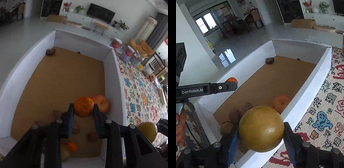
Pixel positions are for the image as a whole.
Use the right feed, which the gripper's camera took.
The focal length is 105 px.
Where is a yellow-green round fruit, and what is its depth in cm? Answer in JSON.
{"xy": [261, 128], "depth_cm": 9.6}
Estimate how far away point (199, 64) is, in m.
1.665
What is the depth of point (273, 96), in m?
0.358
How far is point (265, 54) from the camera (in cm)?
47.6
